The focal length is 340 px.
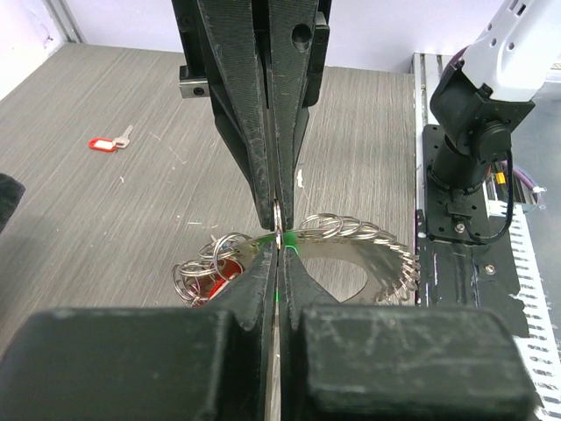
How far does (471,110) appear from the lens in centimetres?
33.0

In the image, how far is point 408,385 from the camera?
30mm

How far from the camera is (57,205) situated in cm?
45.5

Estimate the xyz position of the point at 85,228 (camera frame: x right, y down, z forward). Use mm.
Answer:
(-247, 21, 431)

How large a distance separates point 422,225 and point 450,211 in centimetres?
3.6

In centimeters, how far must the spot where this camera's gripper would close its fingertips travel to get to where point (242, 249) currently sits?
2.6

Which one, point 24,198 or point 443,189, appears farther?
point 24,198

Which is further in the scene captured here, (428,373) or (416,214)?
(416,214)

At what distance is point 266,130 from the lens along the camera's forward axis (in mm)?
145

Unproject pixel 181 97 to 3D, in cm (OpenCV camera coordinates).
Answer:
(-17.0, -19.5, 58.6)

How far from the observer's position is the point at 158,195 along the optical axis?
459 mm

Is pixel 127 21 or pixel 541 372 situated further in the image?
pixel 127 21

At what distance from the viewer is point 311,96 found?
0.635 ft

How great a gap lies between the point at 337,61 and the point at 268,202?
0.613m

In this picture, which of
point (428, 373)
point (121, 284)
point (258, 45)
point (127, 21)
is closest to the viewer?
point (428, 373)

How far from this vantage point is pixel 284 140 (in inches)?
5.72

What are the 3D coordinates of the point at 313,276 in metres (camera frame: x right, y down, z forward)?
(0.036, 0.072, 0.382)

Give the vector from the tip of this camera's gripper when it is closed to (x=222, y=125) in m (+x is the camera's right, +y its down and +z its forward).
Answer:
(-0.030, -0.064, 0.038)

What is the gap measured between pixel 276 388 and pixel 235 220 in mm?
330

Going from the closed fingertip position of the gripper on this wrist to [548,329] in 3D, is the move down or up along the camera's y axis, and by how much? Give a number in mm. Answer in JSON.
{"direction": "down", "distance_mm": 99}

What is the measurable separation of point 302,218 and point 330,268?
2.95 inches

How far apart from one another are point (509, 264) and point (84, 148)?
591 millimetres

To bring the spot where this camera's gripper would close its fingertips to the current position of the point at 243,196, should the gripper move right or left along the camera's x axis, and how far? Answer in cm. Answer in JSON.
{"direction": "left", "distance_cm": 4.7}

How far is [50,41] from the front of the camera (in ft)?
2.323

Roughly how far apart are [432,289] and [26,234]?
0.490 metres

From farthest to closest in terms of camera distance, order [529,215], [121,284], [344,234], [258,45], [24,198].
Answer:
[24,198] > [529,215] > [121,284] > [344,234] > [258,45]

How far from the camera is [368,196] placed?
446 millimetres
